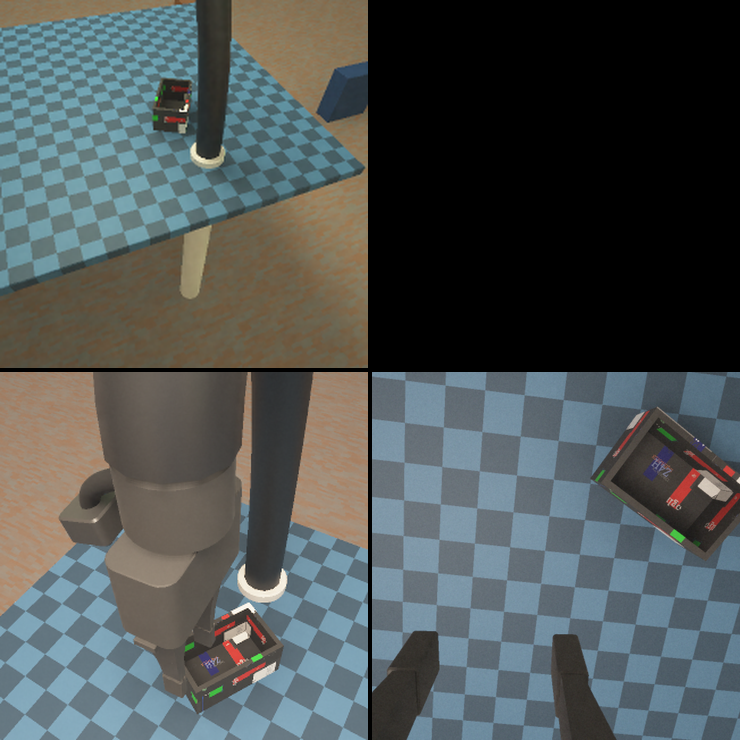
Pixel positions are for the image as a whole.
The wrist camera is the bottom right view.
the bin left/right of gripper	right
the bin vert. offset from the gripper axis, wrist cam (centimeters)	up by 4.2
forward distance from the jaw tips along the gripper's pointing direction to the bin (centimeters)	33.6
